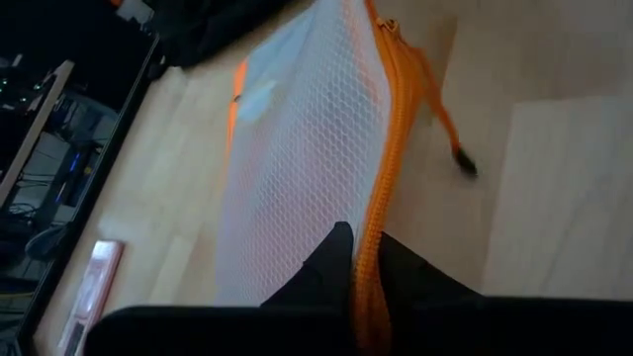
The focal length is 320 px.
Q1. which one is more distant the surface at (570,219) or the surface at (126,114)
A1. the surface at (126,114)

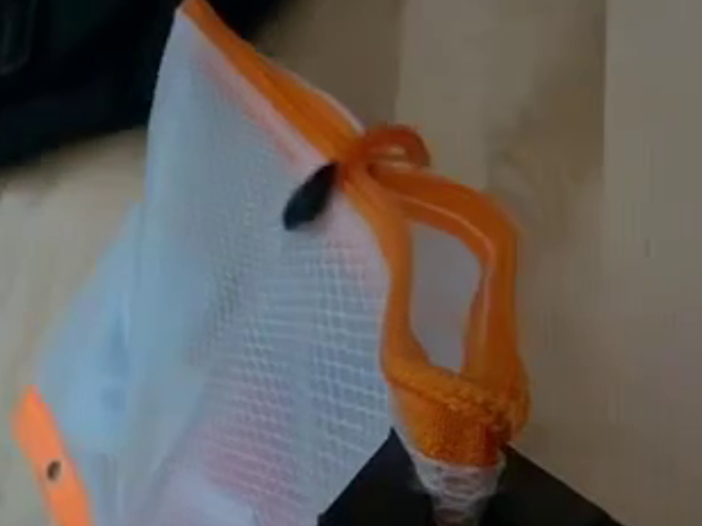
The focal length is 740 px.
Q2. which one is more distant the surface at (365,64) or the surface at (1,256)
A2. the surface at (1,256)

